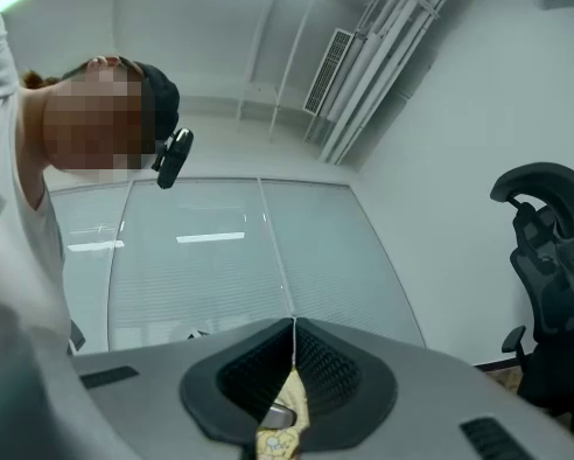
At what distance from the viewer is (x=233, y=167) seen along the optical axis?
5.239ft

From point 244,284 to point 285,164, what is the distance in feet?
4.34

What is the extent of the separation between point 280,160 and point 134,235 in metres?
1.49

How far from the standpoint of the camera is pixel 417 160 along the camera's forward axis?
1.40 metres

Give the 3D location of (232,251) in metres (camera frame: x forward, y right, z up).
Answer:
(1.149, -0.360, -0.141)

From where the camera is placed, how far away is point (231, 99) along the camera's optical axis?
6.236 feet

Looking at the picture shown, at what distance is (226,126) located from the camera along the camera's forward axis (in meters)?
1.97

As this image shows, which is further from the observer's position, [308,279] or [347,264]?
[347,264]

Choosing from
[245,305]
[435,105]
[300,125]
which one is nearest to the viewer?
[245,305]

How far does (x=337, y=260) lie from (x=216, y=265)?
2.897 feet

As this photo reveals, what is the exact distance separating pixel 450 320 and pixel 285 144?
2.50 metres

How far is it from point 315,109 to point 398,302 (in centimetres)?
200.8

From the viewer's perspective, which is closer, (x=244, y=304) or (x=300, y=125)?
(x=244, y=304)

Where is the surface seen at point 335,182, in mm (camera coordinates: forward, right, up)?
(1904, 535, 531)

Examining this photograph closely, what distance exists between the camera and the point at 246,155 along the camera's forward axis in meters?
1.74

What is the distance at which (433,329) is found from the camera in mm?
1135

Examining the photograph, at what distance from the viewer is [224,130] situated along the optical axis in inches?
75.37

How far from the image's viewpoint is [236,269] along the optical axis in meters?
1.09

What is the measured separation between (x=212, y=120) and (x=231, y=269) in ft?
6.34

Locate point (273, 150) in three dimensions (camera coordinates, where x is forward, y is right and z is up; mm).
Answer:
(1928, -158, 907)

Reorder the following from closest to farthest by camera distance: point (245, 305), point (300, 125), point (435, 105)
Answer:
point (245, 305)
point (435, 105)
point (300, 125)

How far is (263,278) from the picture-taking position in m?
1.10

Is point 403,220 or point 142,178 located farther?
point 403,220
